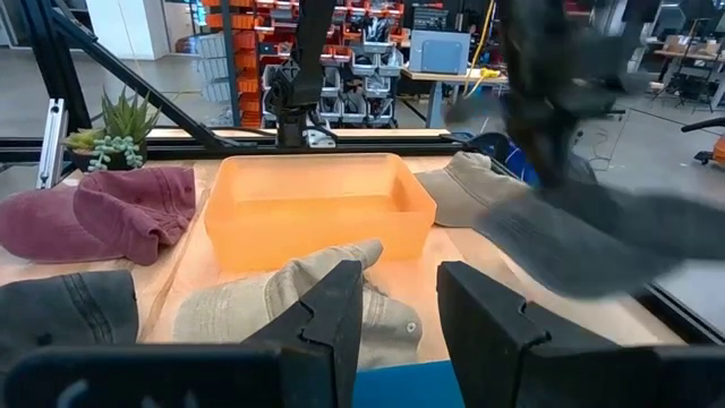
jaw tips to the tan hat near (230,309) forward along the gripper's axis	15.0 cm
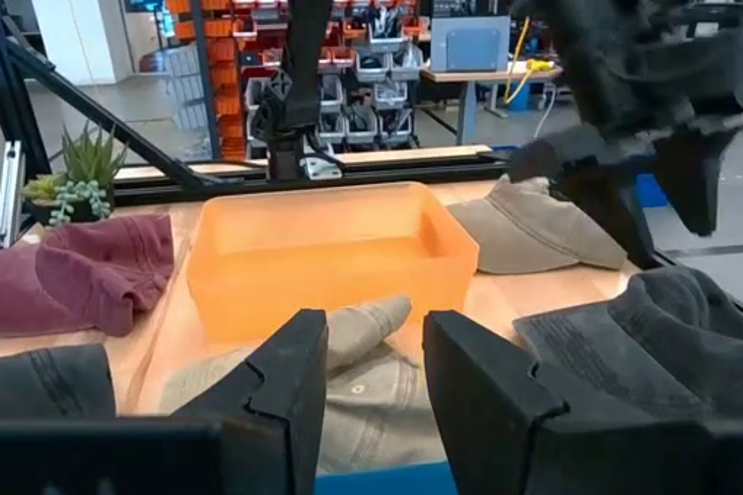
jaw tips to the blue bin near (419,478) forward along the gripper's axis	7.8 cm
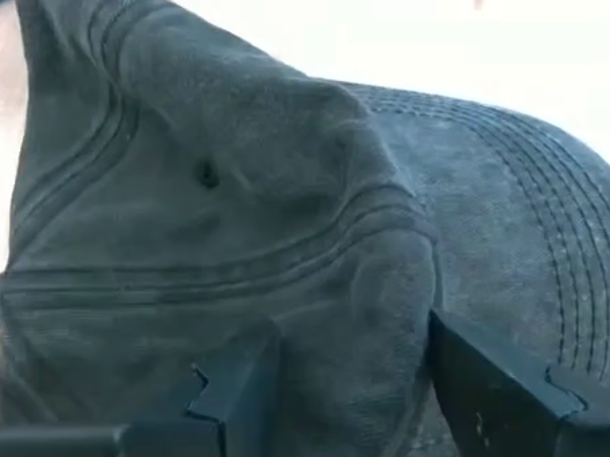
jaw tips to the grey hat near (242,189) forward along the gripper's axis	1.5 cm
